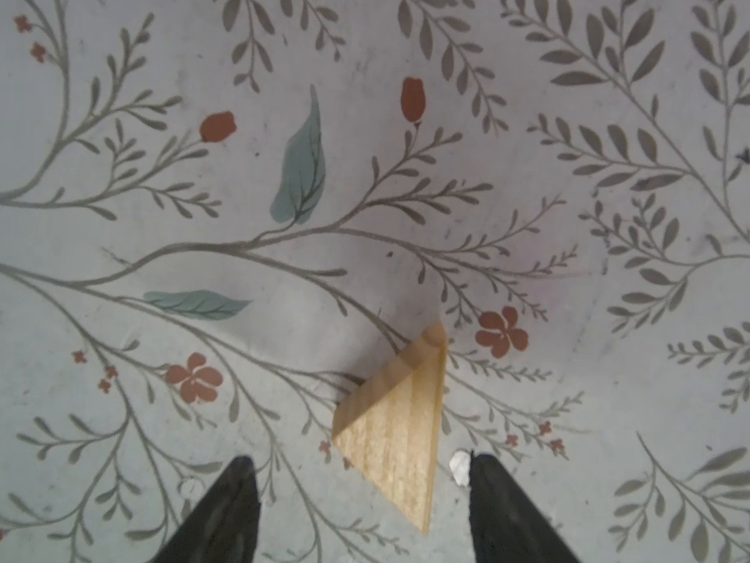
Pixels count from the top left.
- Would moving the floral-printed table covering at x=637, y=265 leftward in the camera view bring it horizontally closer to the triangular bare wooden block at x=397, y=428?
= yes
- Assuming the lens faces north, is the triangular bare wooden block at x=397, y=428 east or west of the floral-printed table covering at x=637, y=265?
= west
